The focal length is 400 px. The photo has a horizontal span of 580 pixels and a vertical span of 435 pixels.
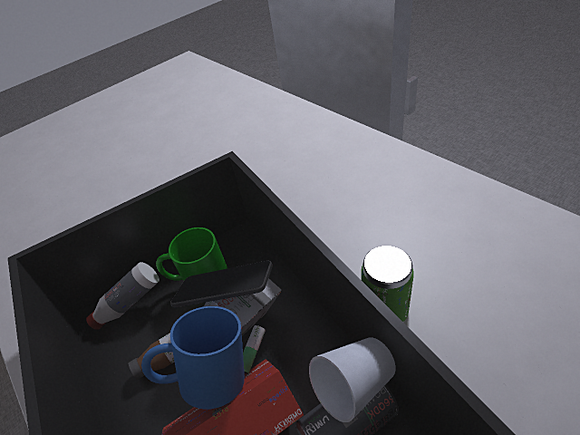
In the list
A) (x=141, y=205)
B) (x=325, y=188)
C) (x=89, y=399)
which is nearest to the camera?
(x=89, y=399)

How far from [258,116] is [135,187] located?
1.296 ft

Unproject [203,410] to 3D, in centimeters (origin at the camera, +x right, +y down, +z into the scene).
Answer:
(-11.0, 24.6, 50.3)

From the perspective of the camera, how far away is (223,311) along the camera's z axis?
19.55 inches

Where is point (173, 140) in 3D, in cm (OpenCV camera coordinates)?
(-32.6, -21.4, 110.9)

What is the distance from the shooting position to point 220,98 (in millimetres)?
1245

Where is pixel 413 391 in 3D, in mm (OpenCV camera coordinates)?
(154, 216, 492)

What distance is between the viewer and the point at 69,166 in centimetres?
109.2

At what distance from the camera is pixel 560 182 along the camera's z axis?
2020mm

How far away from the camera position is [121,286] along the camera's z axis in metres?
0.669

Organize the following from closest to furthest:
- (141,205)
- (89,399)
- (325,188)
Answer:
1. (89,399)
2. (141,205)
3. (325,188)

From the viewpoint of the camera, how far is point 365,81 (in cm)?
150.1

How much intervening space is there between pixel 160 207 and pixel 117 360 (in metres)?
0.265

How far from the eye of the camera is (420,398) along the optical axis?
483mm

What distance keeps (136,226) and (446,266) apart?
55.0 centimetres

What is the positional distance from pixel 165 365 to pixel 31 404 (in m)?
0.197

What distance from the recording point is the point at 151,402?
1.958 ft

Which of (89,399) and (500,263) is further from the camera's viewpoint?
(500,263)

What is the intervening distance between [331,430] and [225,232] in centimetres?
45.4

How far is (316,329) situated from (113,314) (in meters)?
0.346

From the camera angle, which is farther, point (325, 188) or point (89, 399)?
point (325, 188)

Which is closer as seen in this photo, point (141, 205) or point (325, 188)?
point (141, 205)

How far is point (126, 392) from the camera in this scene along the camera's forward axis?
0.613 m
